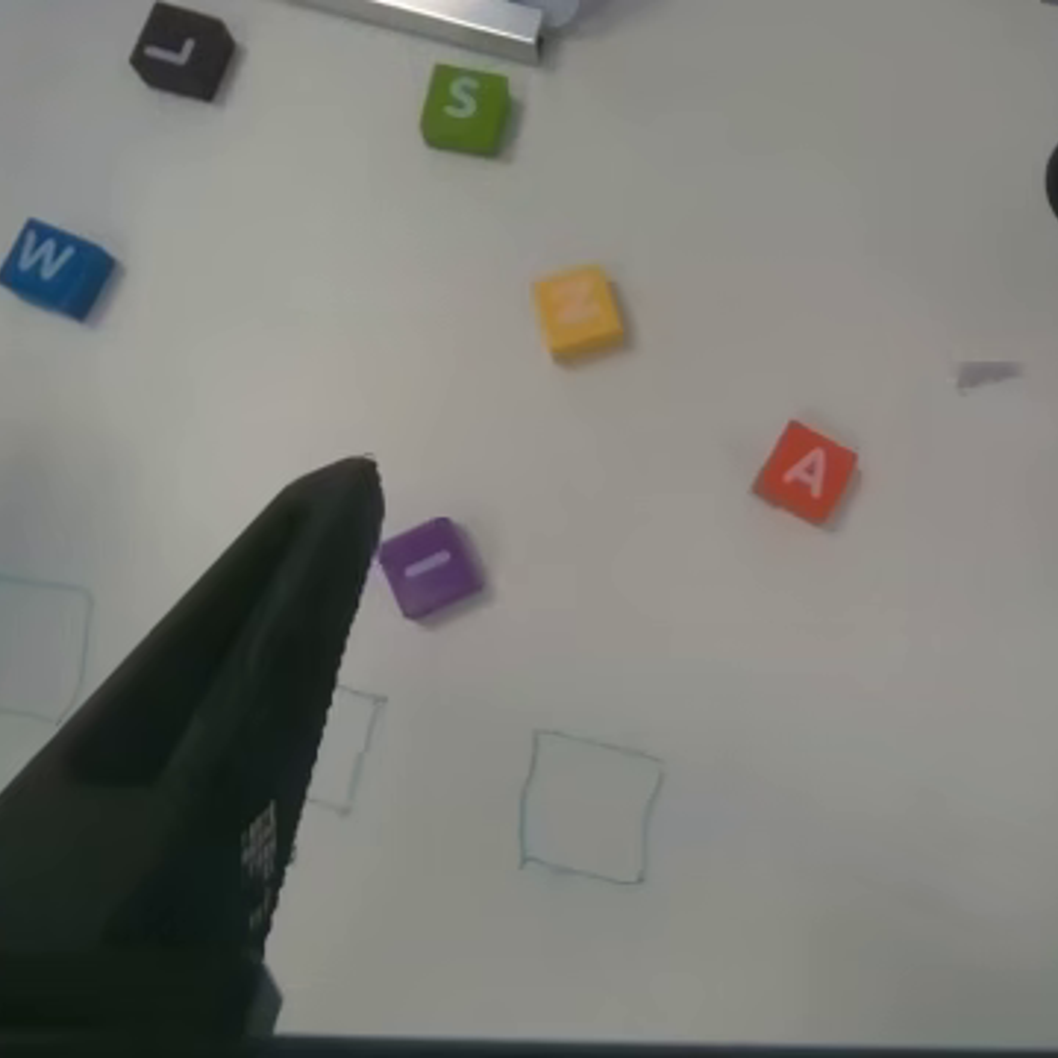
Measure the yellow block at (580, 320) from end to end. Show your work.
Physical size ≈ 3.3 cm
Edge pixels: (564, 272), (590, 350)
Size in pixels = √((590 - 564)² + (350 - 272)²) = 82 px
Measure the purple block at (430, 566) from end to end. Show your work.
Physical size ≈ 3.0 cm
Edge pixels: (392, 586), (466, 549)
Size in pixels = √((466 - 392)² + (586 - 549)²) = 83 px
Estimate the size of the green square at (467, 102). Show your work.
Physical size ≈ 3.3 cm
Edge pixels: (458, 152), (474, 71)
Size in pixels = √((474 - 458)² + (152 - 71)²) = 83 px
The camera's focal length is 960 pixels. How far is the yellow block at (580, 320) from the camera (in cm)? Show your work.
Distance from the camera = focal length · physical size / size in pixels = 960 · 3.3 / 82 = 38.6 cm
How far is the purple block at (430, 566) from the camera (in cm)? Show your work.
Distance from the camera = focal length · physical size / size in pixels = 960 · 3.0 / 83 = 34.7 cm
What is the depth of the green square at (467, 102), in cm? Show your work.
Distance from the camera = focal length · physical size / size in pixels = 960 · 3.3 / 83 = 38.2 cm
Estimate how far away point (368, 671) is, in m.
0.362
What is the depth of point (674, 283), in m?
0.392
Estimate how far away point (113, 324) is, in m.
0.380
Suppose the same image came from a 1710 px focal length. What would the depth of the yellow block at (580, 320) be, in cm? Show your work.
Distance from the camera = focal length · physical size / size in pixels = 1710 · 3.3 / 82 = 68.8 cm
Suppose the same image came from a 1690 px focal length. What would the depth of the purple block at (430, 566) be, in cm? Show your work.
Distance from the camera = focal length · physical size / size in pixels = 1690 · 3.0 / 83 = 61.1 cm
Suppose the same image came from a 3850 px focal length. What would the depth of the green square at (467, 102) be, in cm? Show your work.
Distance from the camera = focal length · physical size / size in pixels = 3850 · 3.3 / 83 = 153.1 cm
